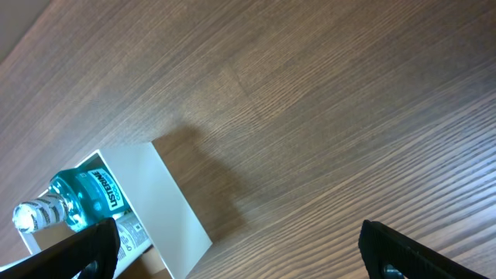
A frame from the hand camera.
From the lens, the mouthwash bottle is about 10.6 inches away.
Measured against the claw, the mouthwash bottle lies left.
